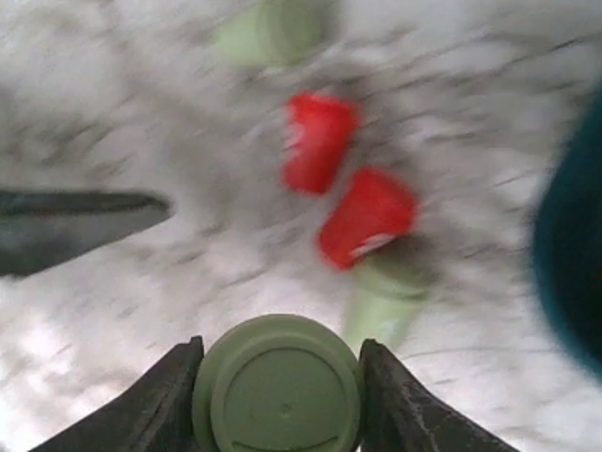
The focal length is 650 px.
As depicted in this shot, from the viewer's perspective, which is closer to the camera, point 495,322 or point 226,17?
point 495,322

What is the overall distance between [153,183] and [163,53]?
74 millimetres

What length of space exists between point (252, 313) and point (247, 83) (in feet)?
0.397

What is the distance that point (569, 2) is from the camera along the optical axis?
0.904 ft

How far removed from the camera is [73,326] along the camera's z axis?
0.396 metres

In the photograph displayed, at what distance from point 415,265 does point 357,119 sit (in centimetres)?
7.2

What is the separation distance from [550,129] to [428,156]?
0.173ft

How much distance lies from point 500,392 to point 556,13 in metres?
0.161

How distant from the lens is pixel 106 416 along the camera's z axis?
0.095 m

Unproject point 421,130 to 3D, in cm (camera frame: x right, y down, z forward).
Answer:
(5.5, -4.3, 30.1)

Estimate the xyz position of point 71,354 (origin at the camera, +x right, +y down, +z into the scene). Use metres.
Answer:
(-0.143, 0.080, 0.395)

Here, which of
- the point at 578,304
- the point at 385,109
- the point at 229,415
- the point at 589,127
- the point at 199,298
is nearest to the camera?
the point at 229,415

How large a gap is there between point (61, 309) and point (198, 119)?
5.96 inches

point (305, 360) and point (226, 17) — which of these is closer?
point (305, 360)

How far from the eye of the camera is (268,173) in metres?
0.337

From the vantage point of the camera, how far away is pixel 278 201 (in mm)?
333

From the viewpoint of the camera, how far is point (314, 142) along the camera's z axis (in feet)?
0.966

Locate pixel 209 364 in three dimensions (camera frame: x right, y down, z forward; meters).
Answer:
(-0.018, 0.028, 0.128)

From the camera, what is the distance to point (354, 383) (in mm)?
128

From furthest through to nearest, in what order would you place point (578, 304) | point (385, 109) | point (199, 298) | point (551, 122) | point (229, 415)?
1. point (199, 298)
2. point (385, 109)
3. point (551, 122)
4. point (578, 304)
5. point (229, 415)

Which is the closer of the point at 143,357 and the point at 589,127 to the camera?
the point at 589,127

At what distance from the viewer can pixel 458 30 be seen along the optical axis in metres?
0.297

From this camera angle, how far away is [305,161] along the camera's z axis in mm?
298
